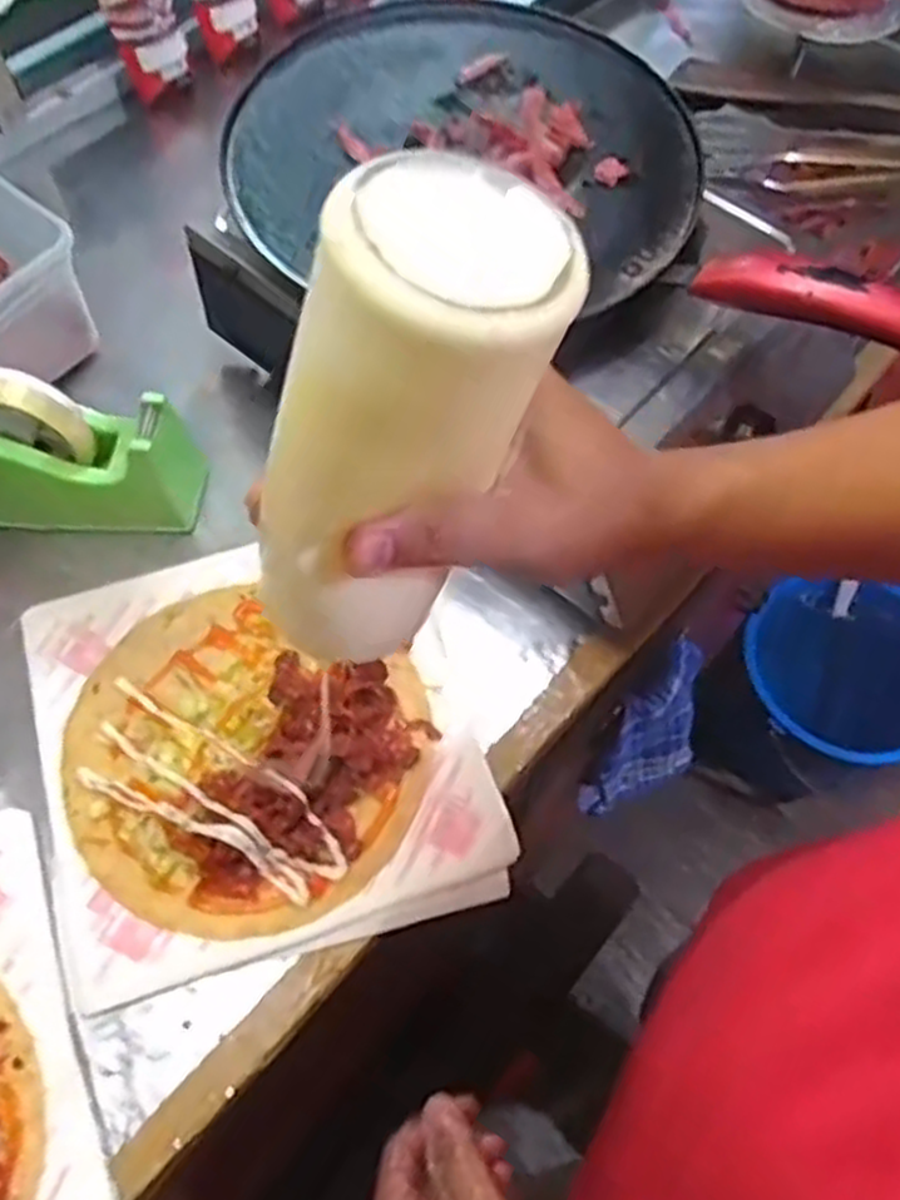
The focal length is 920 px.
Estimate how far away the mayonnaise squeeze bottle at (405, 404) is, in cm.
28.8
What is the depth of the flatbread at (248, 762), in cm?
53.5
